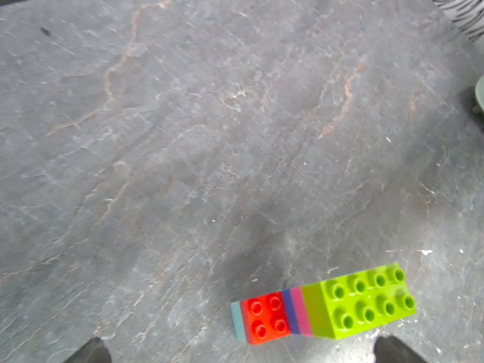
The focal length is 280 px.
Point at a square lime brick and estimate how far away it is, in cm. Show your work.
Location: (361, 300)
Endpoints: (308, 315), (407, 290)
Size in the image = sqrt((407 - 308)^2 + (315 - 290)^2) = 102 px
Physical size ≈ 6.8 cm
Depth = focal length * physical size / size in the image = 280 * 6.8 / 102 = 18.7 cm
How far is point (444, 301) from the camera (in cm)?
33.6
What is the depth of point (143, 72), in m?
0.349
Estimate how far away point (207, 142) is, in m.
0.337
